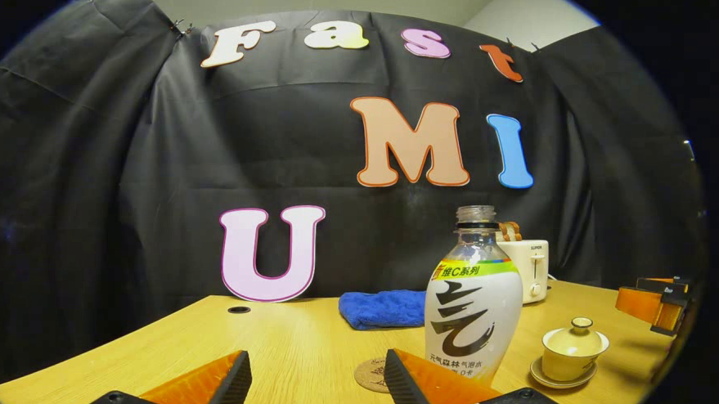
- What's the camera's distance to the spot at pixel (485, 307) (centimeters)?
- Its depth is about 14.6 cm.
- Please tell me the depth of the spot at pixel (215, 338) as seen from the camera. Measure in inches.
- Around 12.1 in.
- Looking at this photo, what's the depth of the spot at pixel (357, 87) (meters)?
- Close to 0.754 m.
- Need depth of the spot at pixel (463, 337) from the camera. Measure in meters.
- Its depth is about 0.147 m.
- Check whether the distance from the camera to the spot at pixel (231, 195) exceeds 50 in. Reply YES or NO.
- NO
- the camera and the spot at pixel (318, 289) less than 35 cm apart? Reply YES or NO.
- NO
